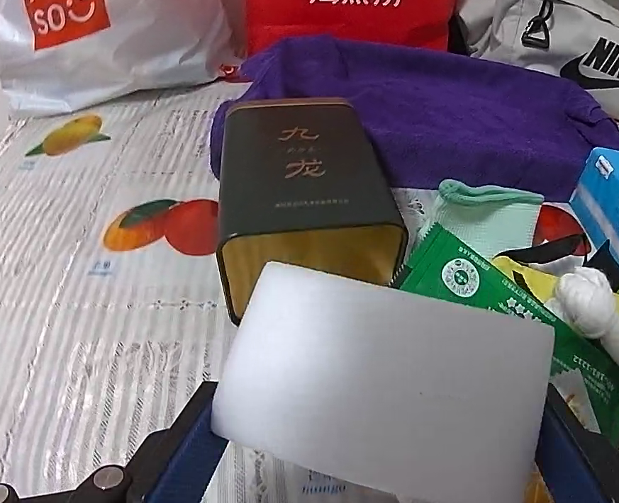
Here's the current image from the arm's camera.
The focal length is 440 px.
What's the depth of the surface at (240, 126) in this frame? Give it in mm.
231 millimeters

What's the depth of the surface at (503, 205) in this frame? Give it in mm.
217 millimeters

What's the depth of the surface at (181, 181) in this frame? Give it in mm.
297 millimeters

